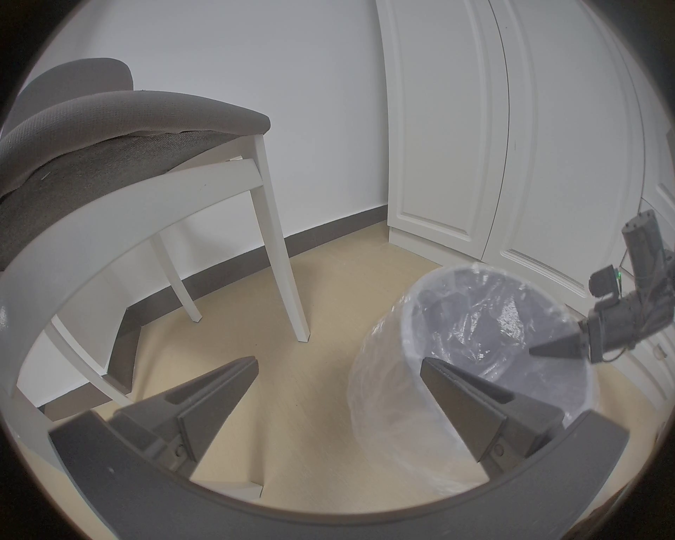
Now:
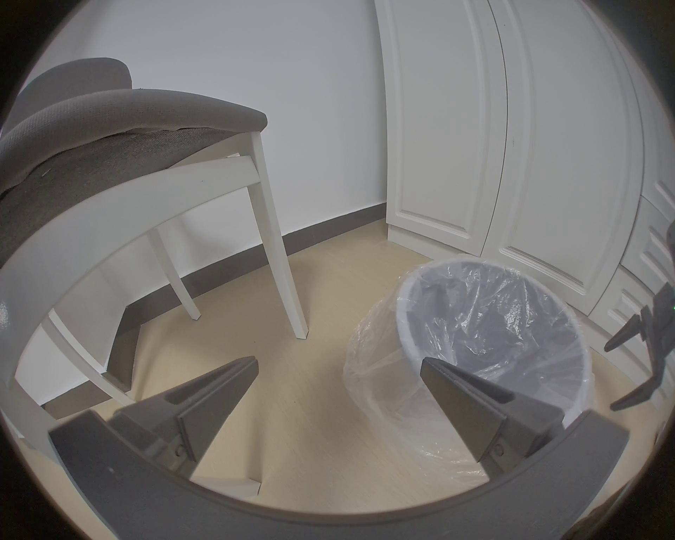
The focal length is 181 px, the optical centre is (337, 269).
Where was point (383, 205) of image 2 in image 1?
[384, 207]
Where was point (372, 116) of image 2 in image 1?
[373, 119]
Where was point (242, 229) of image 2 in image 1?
[244, 231]
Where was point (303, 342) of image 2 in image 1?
[305, 345]
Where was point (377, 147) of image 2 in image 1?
[378, 149]
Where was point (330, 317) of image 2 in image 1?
[331, 319]
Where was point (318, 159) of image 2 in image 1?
[320, 162]
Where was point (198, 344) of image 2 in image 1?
[199, 345]
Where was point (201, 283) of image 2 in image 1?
[202, 285]
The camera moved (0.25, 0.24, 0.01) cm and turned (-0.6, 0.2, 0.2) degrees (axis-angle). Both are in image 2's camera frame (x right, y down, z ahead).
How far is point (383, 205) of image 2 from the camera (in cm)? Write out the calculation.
Match in image 1: (384, 207)
Lens distortion: small
Without the rotation = (384, 207) rotated by (0.6, -0.2, -0.2) degrees = (383, 205)
Shift in x = 383 − 383 = 0 px, too small to triangulate
Estimated depth ≈ 98.9 cm
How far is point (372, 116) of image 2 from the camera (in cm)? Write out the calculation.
Match in image 1: (373, 119)
Lens distortion: too large to triangulate
Estimated depth ≈ 68.2 cm
